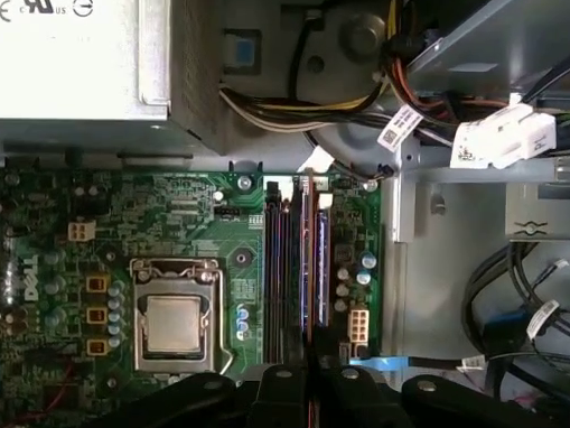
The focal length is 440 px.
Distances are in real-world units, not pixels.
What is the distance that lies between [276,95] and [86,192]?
12.2cm

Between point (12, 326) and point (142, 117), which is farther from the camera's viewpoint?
point (12, 326)

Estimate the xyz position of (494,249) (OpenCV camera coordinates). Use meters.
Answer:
(0.131, 0.022, 0.280)

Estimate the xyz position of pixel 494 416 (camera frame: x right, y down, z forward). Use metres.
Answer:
(0.044, 0.042, 0.093)

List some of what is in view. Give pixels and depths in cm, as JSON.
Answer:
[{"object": "processor socket", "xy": [173, 327], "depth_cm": 25.1}, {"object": "motherboard", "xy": [239, 228], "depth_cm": 25.4}]

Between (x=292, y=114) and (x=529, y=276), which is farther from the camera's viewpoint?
(x=529, y=276)

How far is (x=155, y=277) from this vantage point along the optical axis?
0.823 ft

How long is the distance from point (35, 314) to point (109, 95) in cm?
19.7

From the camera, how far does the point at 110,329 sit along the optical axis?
24.7 centimetres

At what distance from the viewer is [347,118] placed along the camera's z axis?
0.251 meters

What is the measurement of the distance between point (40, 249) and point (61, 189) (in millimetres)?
36

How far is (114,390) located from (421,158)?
22.6 cm

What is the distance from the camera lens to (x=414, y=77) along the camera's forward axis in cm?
21.7

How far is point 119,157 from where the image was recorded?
0.255 m

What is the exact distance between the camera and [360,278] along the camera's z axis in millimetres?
252

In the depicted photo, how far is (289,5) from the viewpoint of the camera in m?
0.256

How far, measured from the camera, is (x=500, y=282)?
0.924 feet

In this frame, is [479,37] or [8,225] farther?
[8,225]
